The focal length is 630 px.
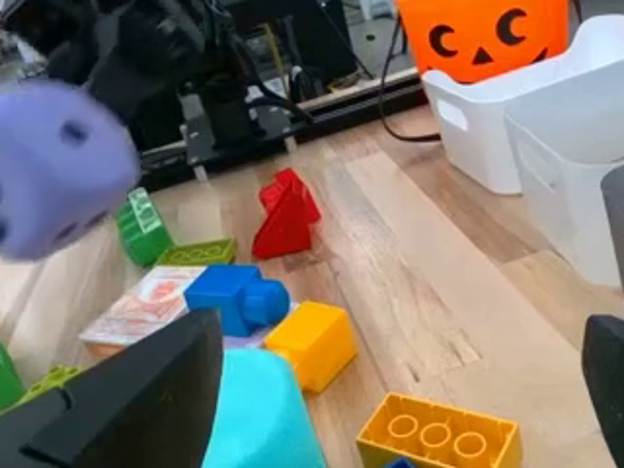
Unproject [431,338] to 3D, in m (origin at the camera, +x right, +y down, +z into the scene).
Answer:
(0.070, 0.060, 0.365)

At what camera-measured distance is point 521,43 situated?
58.4 centimetres

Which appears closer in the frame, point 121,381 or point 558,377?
point 121,381

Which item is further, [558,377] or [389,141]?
[389,141]

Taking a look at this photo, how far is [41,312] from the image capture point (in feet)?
1.738

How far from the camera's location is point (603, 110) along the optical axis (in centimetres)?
45.9

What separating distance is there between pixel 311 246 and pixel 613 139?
0.248m

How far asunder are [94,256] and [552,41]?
18.83 inches

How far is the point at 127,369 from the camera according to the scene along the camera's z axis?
82mm

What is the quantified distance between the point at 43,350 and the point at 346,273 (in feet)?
0.750

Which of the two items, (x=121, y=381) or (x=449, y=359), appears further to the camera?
(x=449, y=359)

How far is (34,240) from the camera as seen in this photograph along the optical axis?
14.34 inches

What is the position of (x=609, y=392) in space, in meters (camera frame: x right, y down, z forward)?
(0.046, 0.024, 0.095)

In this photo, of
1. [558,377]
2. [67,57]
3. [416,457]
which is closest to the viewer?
[416,457]

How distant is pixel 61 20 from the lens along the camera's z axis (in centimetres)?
47.2

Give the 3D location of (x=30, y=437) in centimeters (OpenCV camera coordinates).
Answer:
(-2.8, 2.0, 6.5)

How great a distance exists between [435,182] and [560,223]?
0.188 meters

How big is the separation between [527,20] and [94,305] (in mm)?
455

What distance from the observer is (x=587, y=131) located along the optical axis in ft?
1.525

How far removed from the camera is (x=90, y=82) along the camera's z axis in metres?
0.412

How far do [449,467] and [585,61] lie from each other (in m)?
0.466

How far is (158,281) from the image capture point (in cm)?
48.3

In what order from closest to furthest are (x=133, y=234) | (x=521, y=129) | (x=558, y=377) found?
1. (x=558, y=377)
2. (x=521, y=129)
3. (x=133, y=234)
